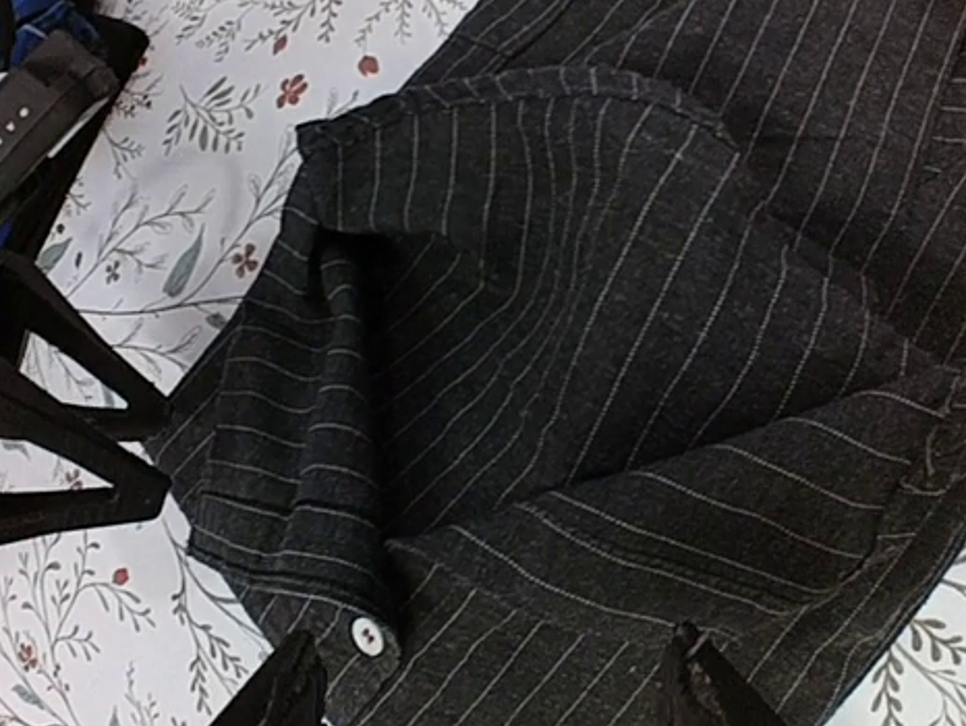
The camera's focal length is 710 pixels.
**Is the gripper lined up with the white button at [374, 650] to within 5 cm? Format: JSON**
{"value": false}

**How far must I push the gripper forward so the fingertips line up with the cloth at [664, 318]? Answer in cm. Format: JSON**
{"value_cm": 6.9}

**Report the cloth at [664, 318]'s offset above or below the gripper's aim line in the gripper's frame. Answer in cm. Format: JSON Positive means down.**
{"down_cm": -2.1}

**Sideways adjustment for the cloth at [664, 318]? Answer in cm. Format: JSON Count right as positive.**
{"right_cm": 3.8}

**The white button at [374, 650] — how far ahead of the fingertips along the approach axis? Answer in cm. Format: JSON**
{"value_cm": 5.7}

